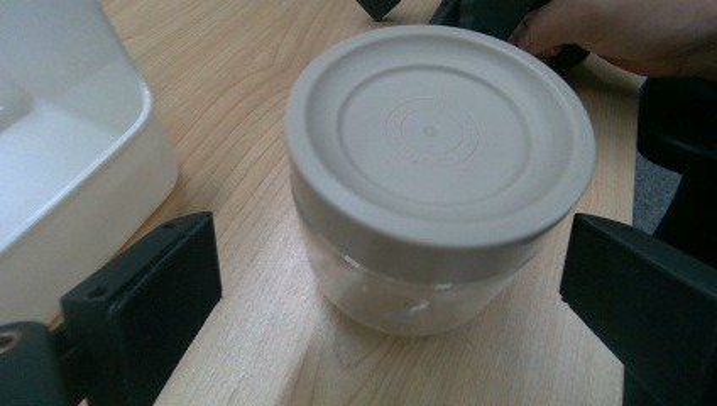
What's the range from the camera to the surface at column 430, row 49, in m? About 0.12 meters from the camera.
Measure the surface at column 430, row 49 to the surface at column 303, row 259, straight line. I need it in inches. I get 4 inches.
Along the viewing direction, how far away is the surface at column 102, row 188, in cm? Depth: 13 centimeters.
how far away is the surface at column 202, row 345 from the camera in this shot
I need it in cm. Looks like 14 centimeters.
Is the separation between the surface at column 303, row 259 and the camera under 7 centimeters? nope
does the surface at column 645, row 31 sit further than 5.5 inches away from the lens yep
